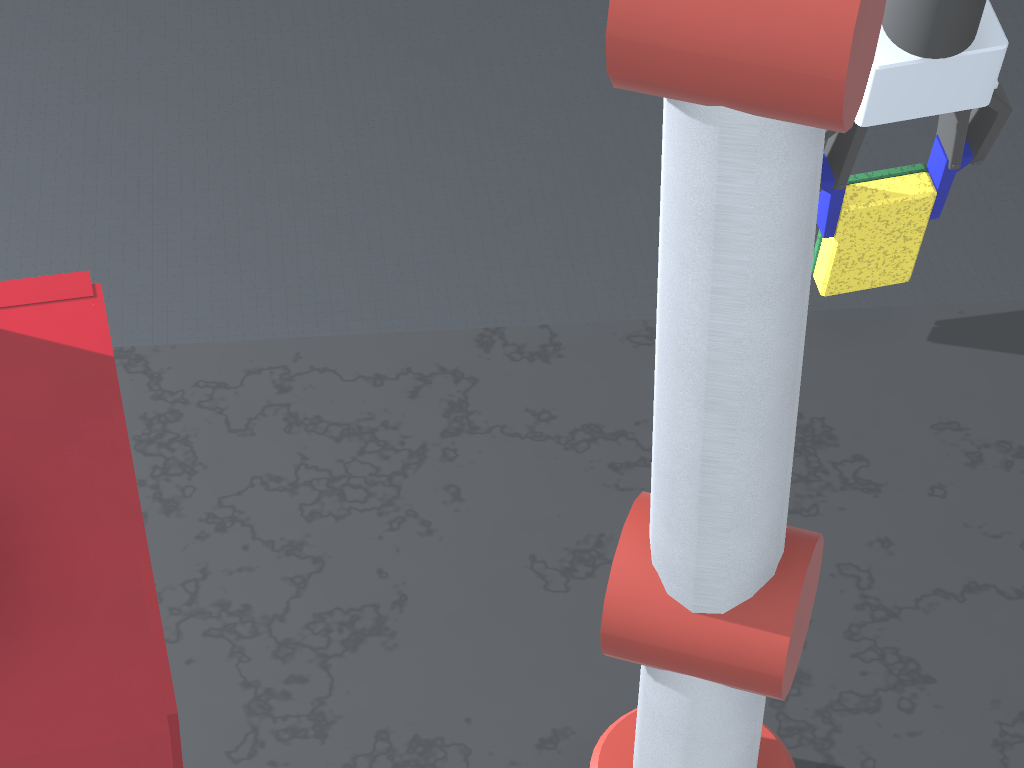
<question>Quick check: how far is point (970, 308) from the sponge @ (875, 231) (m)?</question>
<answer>0.13 metres</answer>
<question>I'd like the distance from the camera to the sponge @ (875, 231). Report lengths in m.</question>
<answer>1.46 metres</answer>
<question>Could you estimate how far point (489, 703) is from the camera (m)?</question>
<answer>1.29 metres</answer>
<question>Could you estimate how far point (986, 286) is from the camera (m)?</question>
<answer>2.87 metres</answer>
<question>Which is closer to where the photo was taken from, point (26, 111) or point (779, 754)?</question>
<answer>point (779, 754)</answer>
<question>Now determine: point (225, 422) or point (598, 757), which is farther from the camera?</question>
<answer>point (225, 422)</answer>
